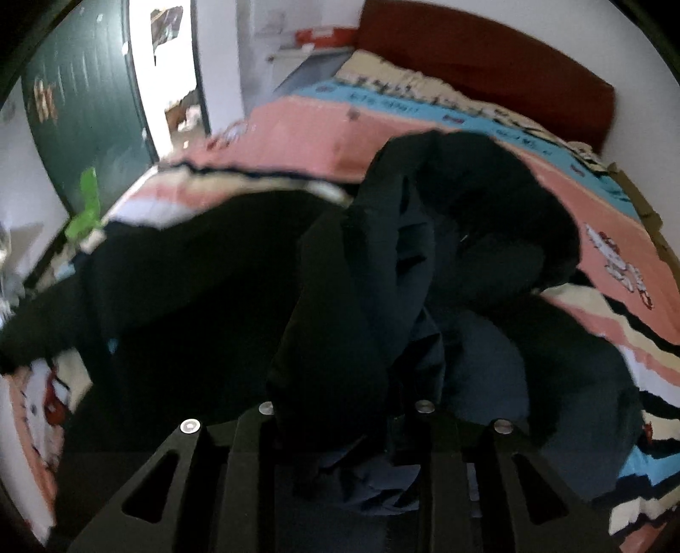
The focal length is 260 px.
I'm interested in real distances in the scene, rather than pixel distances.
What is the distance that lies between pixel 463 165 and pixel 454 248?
0.13 m

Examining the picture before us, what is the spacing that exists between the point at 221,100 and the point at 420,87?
36.50 inches

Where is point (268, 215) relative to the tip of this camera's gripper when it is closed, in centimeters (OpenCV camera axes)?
(-7.4, -10.8, 10.8)

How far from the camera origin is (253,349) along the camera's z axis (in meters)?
0.19

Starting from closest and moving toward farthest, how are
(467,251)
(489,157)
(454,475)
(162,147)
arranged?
(454,475), (467,251), (489,157), (162,147)

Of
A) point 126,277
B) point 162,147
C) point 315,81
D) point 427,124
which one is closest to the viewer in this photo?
point 126,277

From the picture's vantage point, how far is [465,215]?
0.913ft

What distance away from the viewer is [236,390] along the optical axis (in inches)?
6.49

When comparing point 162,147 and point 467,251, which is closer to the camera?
point 467,251

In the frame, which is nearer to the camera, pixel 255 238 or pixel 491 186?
pixel 255 238

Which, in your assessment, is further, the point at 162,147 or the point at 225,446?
the point at 162,147

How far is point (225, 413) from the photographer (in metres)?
0.15

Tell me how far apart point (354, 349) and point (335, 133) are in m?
0.56

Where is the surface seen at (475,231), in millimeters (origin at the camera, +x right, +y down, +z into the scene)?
(144, -65, 261)

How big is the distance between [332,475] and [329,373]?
3.8cm

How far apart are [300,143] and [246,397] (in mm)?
474

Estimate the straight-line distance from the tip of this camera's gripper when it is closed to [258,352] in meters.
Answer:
0.09

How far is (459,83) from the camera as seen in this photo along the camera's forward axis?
917 millimetres

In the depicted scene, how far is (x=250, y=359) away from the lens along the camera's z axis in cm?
18.0

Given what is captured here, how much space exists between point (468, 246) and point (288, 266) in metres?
0.18

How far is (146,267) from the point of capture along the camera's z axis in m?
0.19

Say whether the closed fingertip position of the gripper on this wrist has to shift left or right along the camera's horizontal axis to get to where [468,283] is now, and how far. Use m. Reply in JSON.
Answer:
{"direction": "right", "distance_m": 0.121}

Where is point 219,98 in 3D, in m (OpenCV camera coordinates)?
(-0.595, -0.897, 0.888)

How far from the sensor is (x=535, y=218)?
309 millimetres

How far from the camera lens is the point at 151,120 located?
3.940ft

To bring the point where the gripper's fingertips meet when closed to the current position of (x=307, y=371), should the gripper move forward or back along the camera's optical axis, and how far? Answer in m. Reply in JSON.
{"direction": "back", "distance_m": 0.053}

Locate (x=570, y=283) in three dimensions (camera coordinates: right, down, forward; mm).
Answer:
(358, -9, 305)
